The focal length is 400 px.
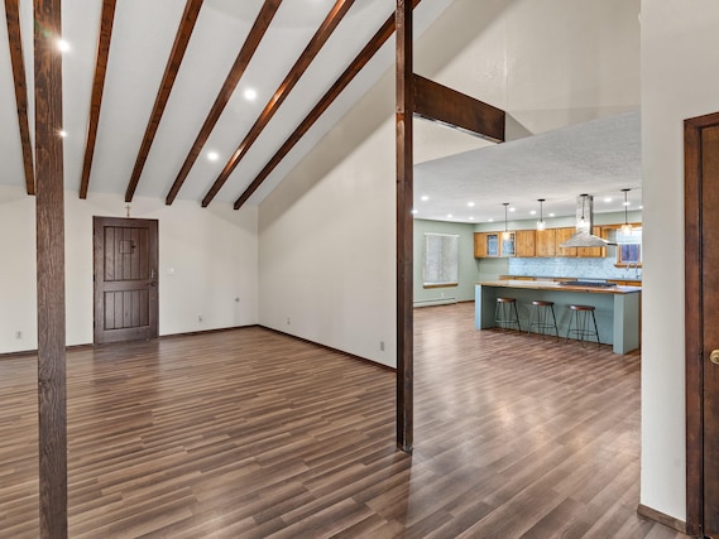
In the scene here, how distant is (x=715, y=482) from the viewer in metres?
2.09

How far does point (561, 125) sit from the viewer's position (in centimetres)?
369

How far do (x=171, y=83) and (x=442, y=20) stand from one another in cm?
313

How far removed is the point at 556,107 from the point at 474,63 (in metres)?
1.10

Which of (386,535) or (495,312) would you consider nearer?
(386,535)

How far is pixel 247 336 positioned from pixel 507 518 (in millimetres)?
5938

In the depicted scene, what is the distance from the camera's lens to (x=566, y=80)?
12.0ft

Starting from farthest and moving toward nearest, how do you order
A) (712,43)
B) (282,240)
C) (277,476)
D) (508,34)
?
(282,240) > (508,34) > (277,476) > (712,43)

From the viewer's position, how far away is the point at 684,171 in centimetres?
216

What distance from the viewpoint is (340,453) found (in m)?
2.96

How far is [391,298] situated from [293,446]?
8.25 feet

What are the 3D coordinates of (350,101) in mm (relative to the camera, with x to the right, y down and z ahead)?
(-132, -2364, 5608)

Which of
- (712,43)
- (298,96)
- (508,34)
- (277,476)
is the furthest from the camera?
(298,96)

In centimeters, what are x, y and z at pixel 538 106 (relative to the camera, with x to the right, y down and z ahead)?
(169, -154, 384)

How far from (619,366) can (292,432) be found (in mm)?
4437

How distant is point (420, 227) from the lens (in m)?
11.4

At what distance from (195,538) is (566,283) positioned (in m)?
7.63

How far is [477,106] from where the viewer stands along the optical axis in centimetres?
378

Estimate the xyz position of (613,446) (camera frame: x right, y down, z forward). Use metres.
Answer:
(1.94, 1.35, 3.13)

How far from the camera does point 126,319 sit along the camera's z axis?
22.9ft

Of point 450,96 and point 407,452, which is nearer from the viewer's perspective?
point 407,452

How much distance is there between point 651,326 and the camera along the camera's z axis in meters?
2.28

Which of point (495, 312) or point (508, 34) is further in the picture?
point (495, 312)
